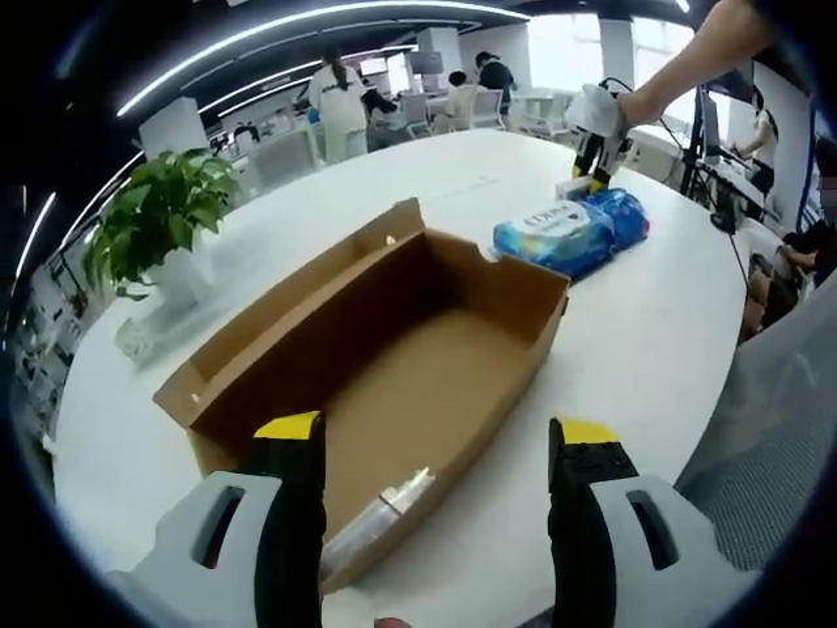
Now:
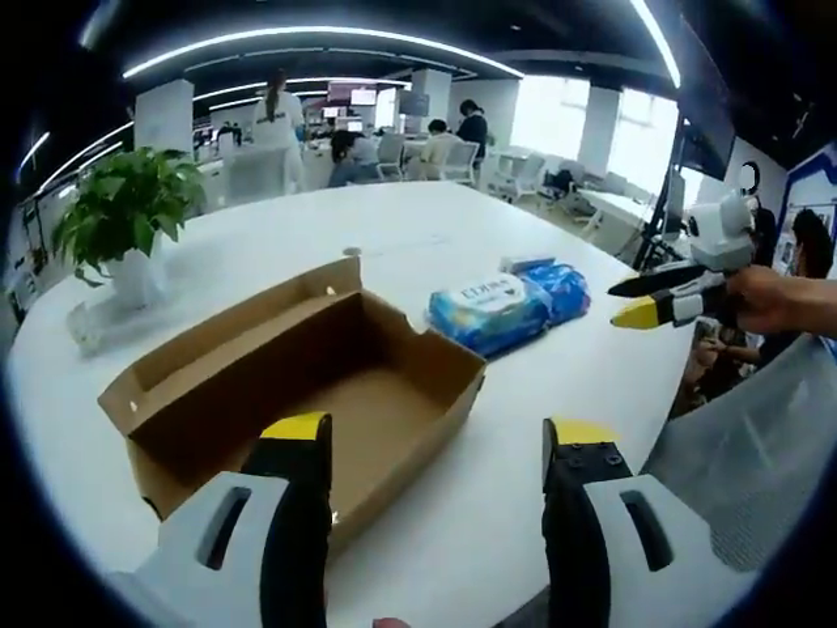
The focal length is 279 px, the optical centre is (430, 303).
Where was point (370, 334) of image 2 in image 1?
[439, 275]
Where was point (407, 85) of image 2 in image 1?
[414, 47]
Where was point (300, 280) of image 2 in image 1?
[353, 238]
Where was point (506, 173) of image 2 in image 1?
[535, 115]
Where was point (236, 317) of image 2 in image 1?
[292, 286]
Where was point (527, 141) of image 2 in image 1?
[549, 82]
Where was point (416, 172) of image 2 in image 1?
[444, 126]
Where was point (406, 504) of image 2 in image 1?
[498, 451]
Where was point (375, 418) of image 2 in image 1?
[456, 361]
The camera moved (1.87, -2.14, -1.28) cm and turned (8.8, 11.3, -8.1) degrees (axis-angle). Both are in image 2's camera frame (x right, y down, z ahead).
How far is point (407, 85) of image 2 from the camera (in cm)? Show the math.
Same point in image 1: (414, 47)
Lens distortion: too large to triangulate
Estimated depth ≈ 542.0 cm
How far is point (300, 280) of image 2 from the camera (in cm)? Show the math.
Same point in image 1: (353, 238)
Lens distortion: too large to triangulate
Estimated depth ≈ 37.3 cm
